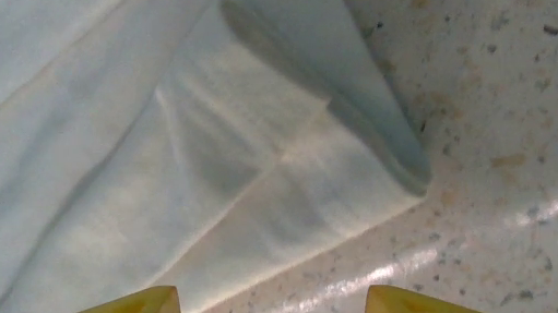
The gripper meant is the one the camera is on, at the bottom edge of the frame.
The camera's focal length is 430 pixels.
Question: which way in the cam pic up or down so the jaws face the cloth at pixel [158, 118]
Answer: up

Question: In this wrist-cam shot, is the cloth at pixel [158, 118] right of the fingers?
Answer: No

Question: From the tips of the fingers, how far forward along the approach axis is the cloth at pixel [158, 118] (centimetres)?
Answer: 5

